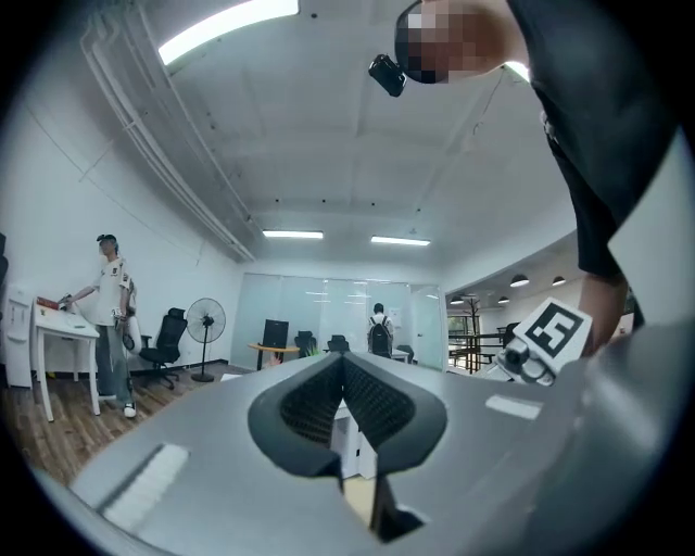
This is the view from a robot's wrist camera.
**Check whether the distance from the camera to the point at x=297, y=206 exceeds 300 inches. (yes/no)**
no

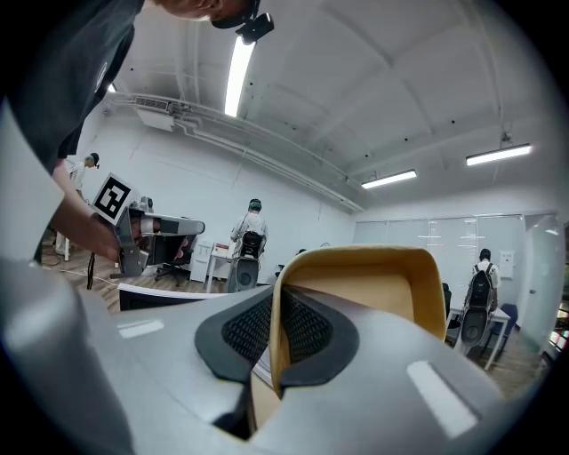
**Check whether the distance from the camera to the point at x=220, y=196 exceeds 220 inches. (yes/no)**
no

